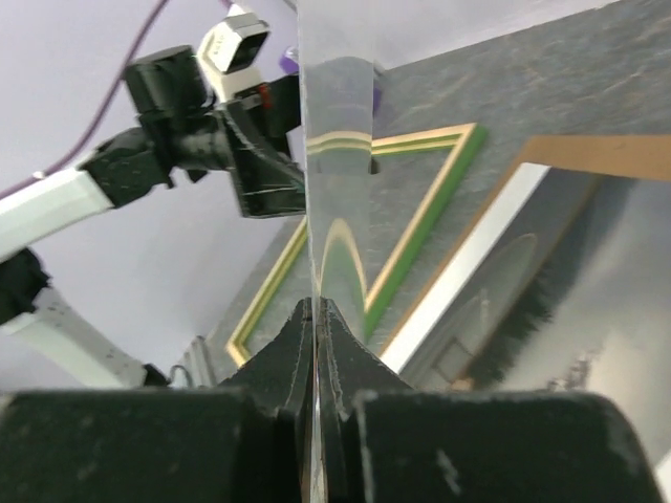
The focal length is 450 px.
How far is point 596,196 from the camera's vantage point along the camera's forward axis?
365 mm

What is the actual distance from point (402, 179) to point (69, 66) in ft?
2.132

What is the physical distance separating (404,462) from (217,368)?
0.865 metres

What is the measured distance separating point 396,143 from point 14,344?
2.756 ft

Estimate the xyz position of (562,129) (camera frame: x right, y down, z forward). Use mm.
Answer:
(227, -123, 460)

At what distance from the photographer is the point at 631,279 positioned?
0.992 feet

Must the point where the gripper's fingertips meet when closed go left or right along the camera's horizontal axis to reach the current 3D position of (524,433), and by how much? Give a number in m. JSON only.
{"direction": "right", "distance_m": 0.020}

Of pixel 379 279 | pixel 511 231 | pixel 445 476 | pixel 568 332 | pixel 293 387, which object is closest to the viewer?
pixel 445 476

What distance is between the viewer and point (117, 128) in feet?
2.841

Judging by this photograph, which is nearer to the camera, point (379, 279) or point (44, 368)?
point (379, 279)

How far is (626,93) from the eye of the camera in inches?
16.59

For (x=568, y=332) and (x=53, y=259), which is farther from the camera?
(x=53, y=259)

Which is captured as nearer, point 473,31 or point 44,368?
point 473,31

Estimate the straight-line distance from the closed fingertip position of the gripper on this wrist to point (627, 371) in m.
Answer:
0.223

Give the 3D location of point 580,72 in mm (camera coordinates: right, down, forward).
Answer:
(259, -189, 486)

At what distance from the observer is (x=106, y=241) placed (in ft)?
2.962

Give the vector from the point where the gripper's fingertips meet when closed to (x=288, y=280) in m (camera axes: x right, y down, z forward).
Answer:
(-0.076, 0.033, 0.644)

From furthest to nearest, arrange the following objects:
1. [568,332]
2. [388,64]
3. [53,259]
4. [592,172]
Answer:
[388,64] > [53,259] > [592,172] > [568,332]

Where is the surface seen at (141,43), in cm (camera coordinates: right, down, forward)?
(-37.3, -39.9, 85.1)

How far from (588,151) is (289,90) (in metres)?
0.276

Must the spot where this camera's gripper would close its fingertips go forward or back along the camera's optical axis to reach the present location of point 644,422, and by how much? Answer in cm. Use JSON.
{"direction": "forward", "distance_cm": 9.9}

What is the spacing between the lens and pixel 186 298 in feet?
3.261

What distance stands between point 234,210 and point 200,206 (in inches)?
2.86

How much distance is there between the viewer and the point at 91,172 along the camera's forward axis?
45.1cm

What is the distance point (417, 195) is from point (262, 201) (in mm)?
274

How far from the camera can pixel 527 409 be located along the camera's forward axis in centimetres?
3.3

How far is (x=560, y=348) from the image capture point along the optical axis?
1.041 feet
